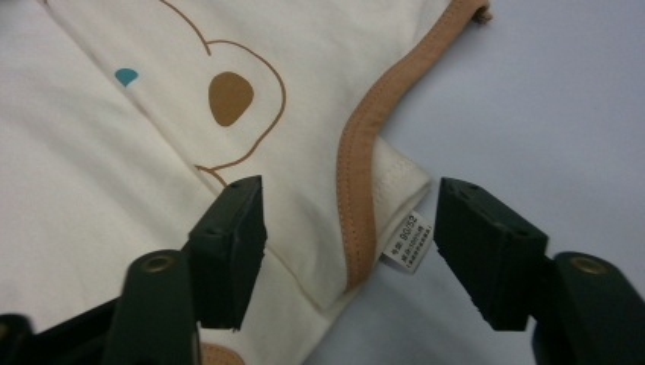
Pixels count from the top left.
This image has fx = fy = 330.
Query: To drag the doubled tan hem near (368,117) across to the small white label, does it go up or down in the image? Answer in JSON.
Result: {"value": "down"}
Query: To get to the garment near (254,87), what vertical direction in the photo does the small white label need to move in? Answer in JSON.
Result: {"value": "up"}
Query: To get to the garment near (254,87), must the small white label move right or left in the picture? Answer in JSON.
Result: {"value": "left"}
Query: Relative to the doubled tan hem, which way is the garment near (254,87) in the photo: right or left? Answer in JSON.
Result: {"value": "left"}
